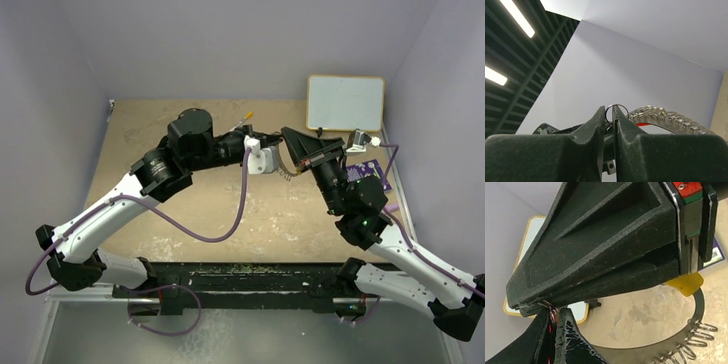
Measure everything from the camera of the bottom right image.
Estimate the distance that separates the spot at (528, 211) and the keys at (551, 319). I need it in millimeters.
817 millimeters
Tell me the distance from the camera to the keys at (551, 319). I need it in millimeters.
125 millimeters
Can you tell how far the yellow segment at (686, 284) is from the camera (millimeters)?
171 millimeters
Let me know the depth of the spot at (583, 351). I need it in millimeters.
91 millimeters
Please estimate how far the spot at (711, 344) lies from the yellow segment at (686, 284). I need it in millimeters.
415 millimeters
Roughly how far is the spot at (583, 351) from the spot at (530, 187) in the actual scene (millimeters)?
811 millimeters
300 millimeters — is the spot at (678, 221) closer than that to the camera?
yep
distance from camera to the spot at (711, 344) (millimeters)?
546 millimeters
